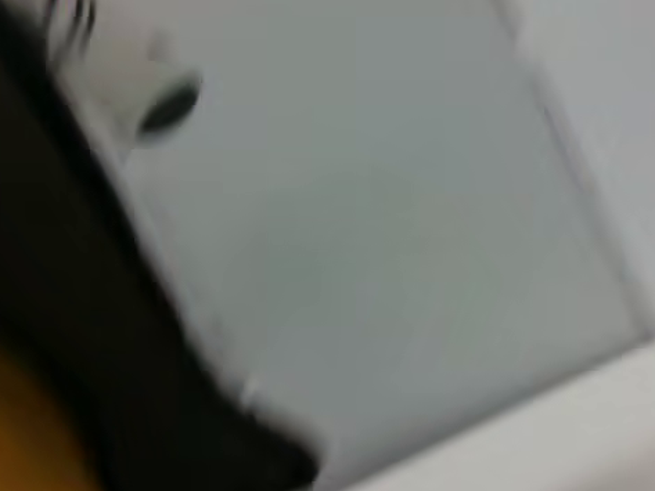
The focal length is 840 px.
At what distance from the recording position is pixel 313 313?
77.7 centimetres

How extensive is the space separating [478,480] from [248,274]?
10.78 inches

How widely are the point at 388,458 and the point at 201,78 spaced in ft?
1.292

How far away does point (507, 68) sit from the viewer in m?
0.815

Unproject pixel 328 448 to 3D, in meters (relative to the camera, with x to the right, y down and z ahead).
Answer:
(0.001, 0.190, 0.781)

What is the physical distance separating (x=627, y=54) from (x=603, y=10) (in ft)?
0.137

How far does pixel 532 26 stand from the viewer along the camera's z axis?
2.539ft

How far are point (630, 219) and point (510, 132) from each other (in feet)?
0.472

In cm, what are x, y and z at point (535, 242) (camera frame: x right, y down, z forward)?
(20.6, -0.3, 82.4)

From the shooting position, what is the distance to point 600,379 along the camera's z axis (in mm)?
835

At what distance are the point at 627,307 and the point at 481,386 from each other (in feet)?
0.583

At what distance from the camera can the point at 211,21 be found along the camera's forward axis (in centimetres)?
76.4

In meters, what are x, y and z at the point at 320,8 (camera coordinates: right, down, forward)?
(-0.006, -0.218, 0.781)

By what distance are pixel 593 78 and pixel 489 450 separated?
0.352 meters

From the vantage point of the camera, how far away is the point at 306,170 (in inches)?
30.52

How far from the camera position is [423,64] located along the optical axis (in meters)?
0.799

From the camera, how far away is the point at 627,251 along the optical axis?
2.726 feet

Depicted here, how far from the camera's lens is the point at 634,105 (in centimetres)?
71.5
